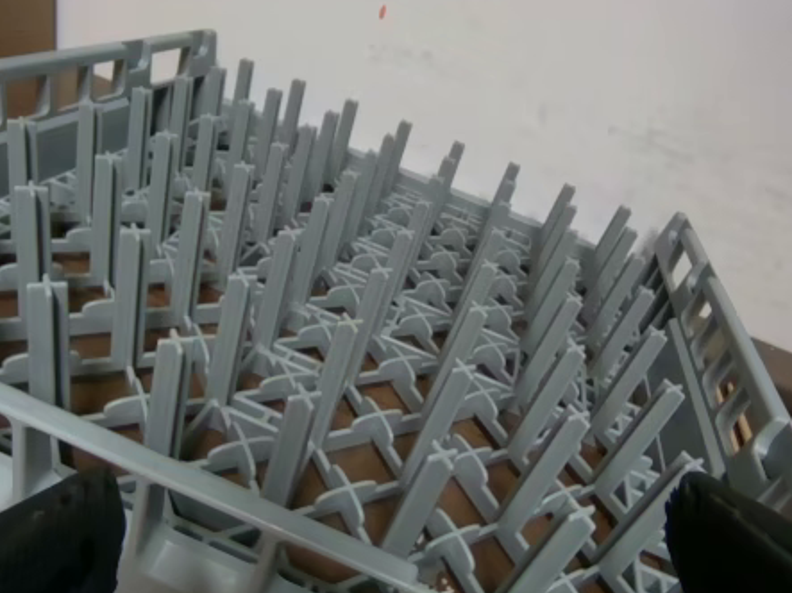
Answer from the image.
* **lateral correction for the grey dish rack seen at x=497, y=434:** right
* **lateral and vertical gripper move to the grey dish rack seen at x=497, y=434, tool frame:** right by 5.9 cm and down by 15.1 cm
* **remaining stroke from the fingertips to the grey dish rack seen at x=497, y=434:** 20.0 cm
